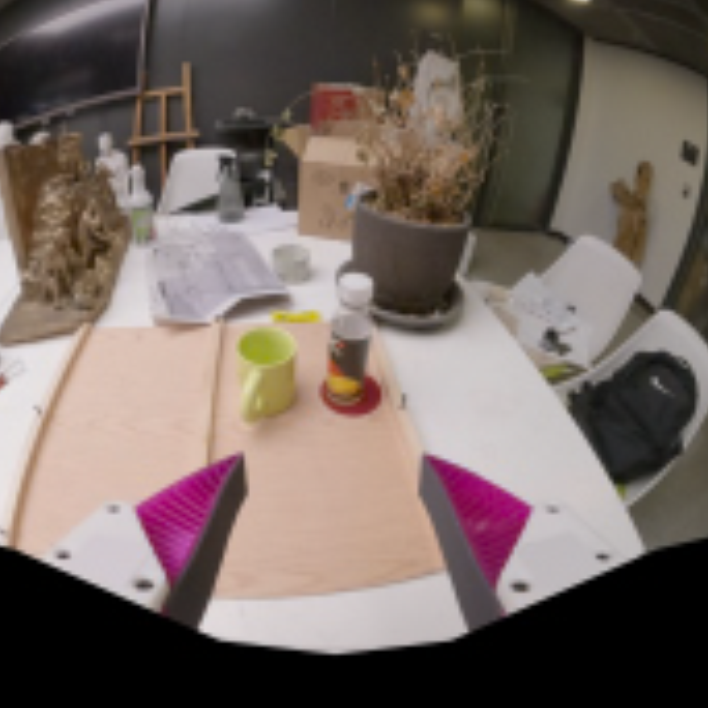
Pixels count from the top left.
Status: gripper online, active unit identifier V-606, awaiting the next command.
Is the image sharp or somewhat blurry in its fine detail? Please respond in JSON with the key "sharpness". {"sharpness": "somewhat blurry"}
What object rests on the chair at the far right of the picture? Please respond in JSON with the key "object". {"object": "black backpack"}
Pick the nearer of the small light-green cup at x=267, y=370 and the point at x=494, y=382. The small light-green cup.
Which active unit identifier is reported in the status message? V-606
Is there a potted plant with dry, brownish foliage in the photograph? Yes, there is.
